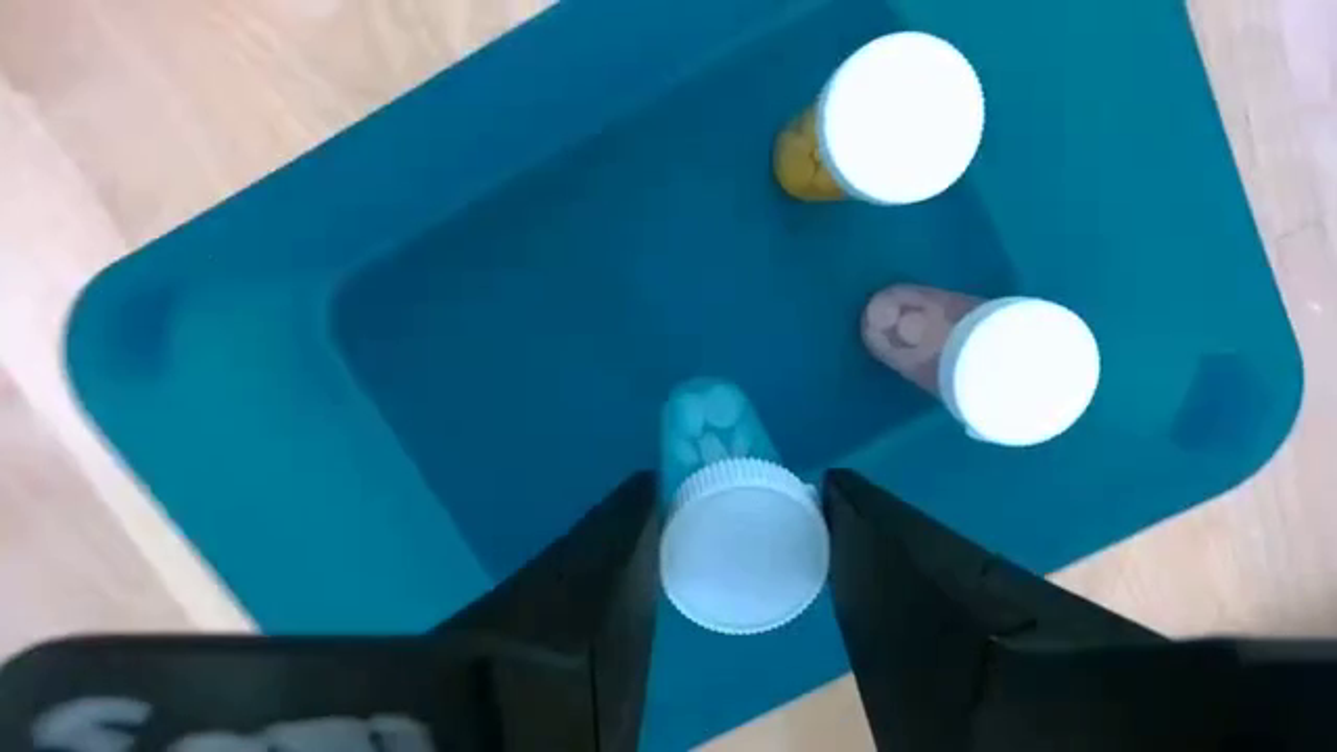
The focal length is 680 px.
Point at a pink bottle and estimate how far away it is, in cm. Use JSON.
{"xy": [982, 360], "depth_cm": 11.6}
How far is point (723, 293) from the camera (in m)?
0.176
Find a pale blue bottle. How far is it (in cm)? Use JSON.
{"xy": [730, 512], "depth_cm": 9.9}
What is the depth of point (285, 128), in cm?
16.2
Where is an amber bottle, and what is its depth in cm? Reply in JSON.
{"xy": [878, 126], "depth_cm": 10.7}
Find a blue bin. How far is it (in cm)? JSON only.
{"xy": [253, 397], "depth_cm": 14.2}
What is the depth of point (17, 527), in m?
0.182
